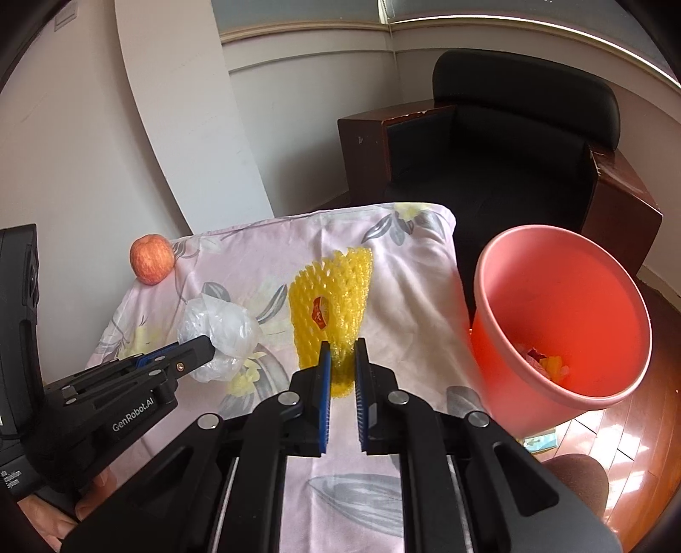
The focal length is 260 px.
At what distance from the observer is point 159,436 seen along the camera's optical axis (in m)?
0.177

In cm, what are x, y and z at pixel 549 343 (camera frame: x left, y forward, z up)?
(-32.0, 30.1, -9.7)

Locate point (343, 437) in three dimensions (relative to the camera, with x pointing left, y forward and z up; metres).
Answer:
(-0.002, 0.171, -0.118)

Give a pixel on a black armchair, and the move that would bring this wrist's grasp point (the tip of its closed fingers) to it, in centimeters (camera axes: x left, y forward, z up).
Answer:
[511, 141], offset (-60.7, 56.4, 53.6)

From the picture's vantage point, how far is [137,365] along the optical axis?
0.401 ft

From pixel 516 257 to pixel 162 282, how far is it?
1.681ft

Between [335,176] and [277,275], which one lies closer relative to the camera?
[277,275]

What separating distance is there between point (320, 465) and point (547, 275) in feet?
1.137

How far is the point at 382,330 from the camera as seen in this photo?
236mm

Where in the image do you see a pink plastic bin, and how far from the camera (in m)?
(511, 277), 0.289 m

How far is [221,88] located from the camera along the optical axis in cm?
52.4

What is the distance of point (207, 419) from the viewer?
0.210 ft

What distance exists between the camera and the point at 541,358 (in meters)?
0.287

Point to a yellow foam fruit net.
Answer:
(330, 298)

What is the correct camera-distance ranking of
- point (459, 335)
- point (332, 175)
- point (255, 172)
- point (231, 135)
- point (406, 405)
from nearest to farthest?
point (406, 405) < point (459, 335) < point (231, 135) < point (255, 172) < point (332, 175)

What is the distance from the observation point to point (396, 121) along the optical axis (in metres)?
0.629

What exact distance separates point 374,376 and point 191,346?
0.120 meters

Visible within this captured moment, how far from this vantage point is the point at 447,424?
0.070m

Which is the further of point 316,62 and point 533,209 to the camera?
point 316,62

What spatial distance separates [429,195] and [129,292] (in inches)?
28.01
